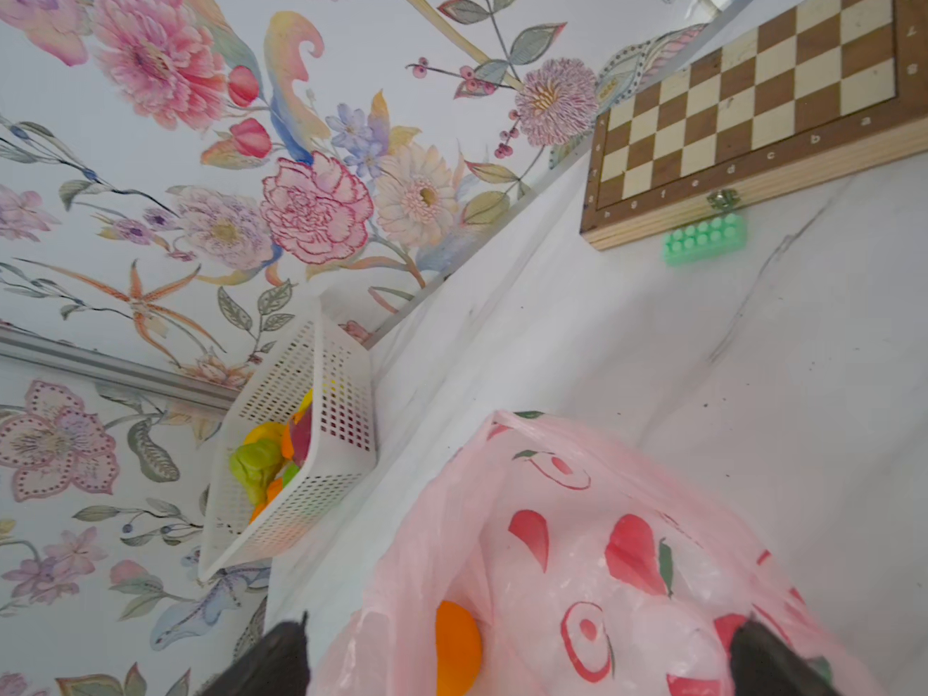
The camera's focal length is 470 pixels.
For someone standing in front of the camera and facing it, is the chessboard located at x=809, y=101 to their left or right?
left
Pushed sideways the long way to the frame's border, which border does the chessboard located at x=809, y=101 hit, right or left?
left
